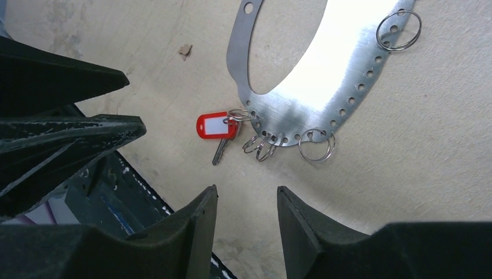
Q: At what distance from the camera does the red-tagged key appear? No need to be exact.
A: approx. 9 inches
Q: The red-tagged key less wide than 2 inches?
A: yes
